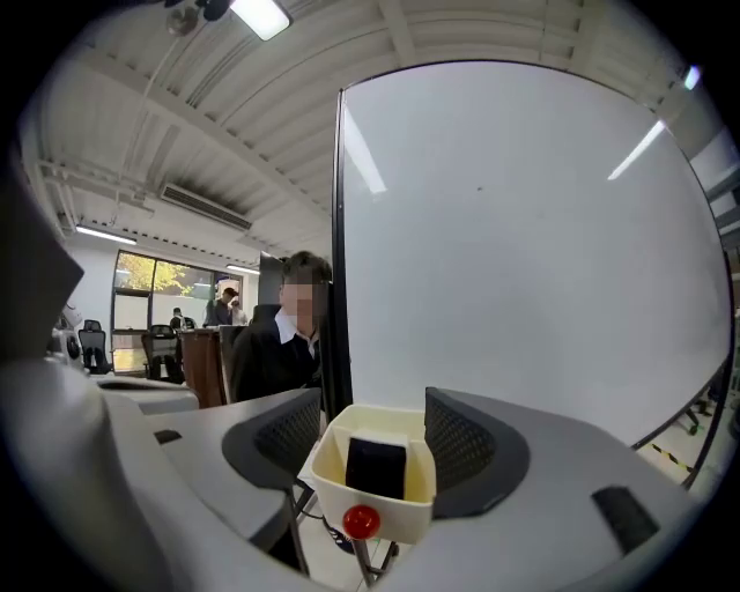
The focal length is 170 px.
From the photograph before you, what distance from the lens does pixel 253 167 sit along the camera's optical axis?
5.713 feet

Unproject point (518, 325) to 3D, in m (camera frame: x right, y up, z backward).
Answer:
(0.179, -0.037, -0.174)

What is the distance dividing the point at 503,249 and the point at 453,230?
7.0cm

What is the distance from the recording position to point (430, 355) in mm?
206

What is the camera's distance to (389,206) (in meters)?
0.25

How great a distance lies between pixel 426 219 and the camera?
0.23 m

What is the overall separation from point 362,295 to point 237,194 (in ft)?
11.45

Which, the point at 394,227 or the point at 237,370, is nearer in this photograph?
the point at 394,227

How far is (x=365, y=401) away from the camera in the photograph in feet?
0.73

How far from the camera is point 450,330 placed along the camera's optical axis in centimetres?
20.2

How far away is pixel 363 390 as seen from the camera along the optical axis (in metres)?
0.23

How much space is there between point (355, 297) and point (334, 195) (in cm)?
18.7

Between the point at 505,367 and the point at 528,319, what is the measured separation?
0.07 meters

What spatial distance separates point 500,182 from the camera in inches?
7.68

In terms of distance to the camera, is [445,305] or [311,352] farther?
[311,352]

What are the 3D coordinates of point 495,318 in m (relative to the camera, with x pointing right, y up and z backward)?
(0.151, -0.028, -0.185)

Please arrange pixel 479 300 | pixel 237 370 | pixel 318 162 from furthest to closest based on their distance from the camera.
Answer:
pixel 318 162
pixel 237 370
pixel 479 300
